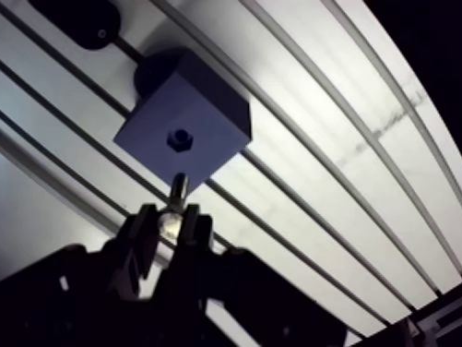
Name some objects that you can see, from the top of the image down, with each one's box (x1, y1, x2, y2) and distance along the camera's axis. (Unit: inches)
black plastic part: [134, 48, 189, 100], 11.2 in
gray block with hole: [114, 50, 252, 193], 9.7 in

